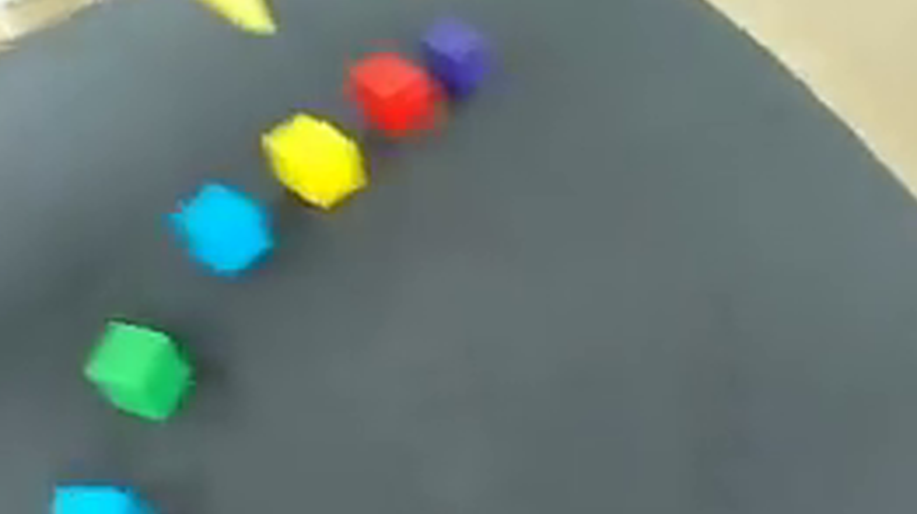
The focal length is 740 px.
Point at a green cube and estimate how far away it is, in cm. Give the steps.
Position in the image: (138, 365)
Edge pixels: (95, 348), (186, 393)
Size in the image = sqrt((186 - 95)**2 + (393 - 348)**2) = 102 px
Actual size ~ 4.8 cm
Depth = focal length * actual size / size in the image = 740 * 4.8 / 102 = 34.8 cm
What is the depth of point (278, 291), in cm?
37.4
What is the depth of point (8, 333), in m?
0.391
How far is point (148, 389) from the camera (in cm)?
32.3
